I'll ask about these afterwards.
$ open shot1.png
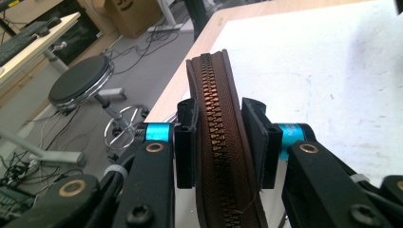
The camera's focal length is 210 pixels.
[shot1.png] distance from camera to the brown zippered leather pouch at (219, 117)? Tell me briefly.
It's roughly 10.8cm from the lens.
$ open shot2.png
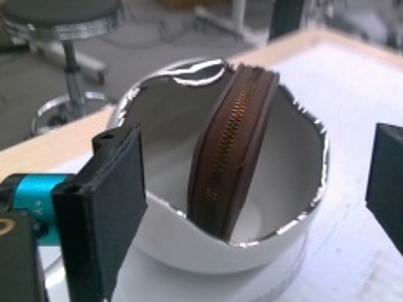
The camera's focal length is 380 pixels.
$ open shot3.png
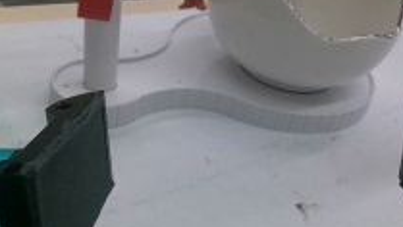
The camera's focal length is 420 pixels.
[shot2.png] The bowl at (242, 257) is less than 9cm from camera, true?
no
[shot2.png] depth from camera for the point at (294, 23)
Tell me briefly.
That's 133.6cm.
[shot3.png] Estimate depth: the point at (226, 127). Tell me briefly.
Roughly 26.6cm.
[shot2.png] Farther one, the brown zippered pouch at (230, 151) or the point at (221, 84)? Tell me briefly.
The point at (221, 84).
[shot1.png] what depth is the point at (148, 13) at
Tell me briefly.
About 221.6cm from the camera.
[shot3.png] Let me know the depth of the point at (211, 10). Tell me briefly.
About 27.6cm.
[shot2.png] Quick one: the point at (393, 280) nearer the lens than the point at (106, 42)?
yes
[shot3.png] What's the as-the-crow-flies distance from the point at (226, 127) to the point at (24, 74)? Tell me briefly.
approx 13.6cm
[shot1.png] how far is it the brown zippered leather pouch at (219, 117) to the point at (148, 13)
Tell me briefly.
approx 243.9cm
